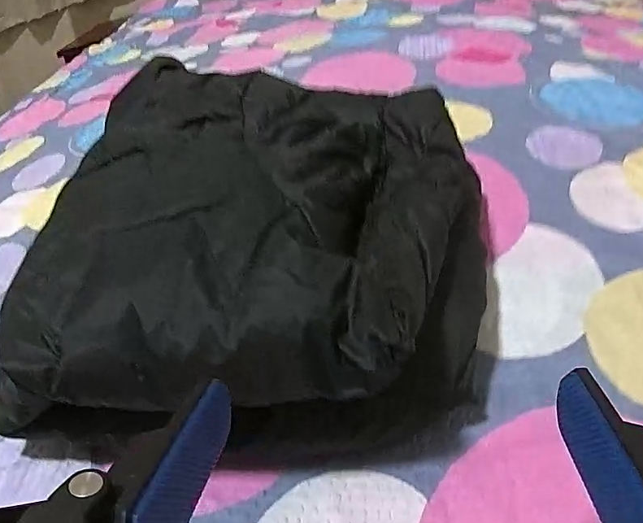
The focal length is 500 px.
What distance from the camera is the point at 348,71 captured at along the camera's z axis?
628 millimetres

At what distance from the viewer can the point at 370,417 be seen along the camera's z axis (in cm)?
22.4

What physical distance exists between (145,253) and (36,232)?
0.985ft

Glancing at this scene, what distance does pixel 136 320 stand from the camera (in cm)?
19.6

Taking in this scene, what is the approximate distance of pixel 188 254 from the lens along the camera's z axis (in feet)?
0.706

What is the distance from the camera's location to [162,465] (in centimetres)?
8.4

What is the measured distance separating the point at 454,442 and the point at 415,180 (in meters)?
0.155

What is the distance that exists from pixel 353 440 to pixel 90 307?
136 mm

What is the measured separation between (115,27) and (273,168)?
6.271 ft

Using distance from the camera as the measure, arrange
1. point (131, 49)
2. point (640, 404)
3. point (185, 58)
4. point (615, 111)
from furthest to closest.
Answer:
point (131, 49), point (185, 58), point (615, 111), point (640, 404)

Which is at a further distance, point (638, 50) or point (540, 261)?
point (638, 50)

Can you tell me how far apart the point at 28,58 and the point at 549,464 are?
267.9 centimetres

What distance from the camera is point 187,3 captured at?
1.313 m

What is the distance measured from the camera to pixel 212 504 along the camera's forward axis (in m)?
0.220

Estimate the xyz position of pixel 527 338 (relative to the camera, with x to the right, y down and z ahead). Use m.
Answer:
(0.122, 0.047, 0.276)

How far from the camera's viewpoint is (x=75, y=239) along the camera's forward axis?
0.246 m

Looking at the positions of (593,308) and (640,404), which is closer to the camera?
(640,404)

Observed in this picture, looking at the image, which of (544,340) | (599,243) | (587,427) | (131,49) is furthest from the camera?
(131,49)

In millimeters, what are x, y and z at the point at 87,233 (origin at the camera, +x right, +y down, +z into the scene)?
(-127, -14, 247)

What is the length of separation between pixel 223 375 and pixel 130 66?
2.795 feet

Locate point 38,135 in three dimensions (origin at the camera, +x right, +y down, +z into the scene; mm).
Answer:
(-437, -184, 653)

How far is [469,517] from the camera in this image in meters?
0.199
